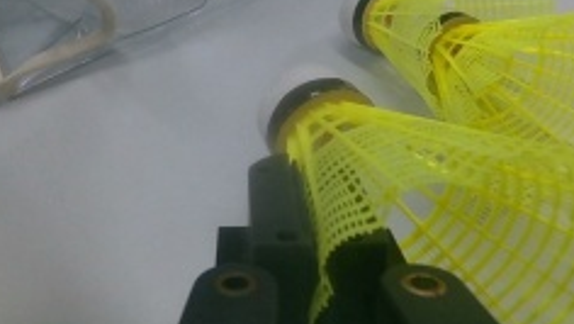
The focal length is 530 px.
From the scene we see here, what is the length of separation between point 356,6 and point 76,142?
134mm

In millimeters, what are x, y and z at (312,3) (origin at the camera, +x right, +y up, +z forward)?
(13, 81, 273)

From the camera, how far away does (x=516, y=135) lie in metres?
0.195

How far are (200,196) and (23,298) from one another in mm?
71

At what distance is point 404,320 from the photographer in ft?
0.215

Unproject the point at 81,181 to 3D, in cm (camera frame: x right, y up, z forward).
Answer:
(-8.3, -0.8, 20.8)

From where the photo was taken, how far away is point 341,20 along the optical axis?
238mm

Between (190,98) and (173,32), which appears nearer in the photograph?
(190,98)

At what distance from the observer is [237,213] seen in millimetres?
190

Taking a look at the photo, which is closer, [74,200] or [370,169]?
[370,169]

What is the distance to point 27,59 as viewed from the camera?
0.265 metres

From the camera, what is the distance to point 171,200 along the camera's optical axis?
196mm

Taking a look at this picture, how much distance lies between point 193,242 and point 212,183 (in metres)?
0.026

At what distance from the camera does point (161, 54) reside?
0.853ft

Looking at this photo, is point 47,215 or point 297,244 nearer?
point 297,244

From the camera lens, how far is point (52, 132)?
0.230m

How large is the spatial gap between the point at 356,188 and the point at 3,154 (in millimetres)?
192
